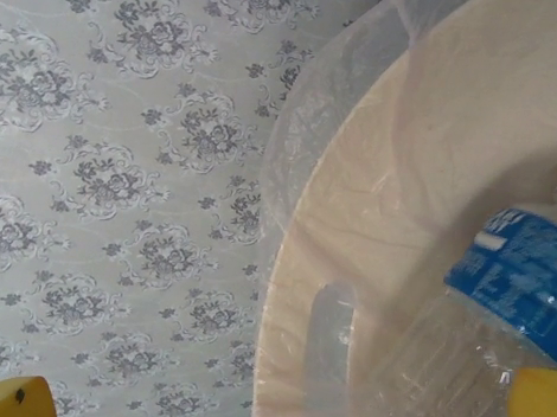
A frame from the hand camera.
Please estimate the fingertips' distance from the blue label. Reply in plain English.
Around 14.2cm, I'd say.
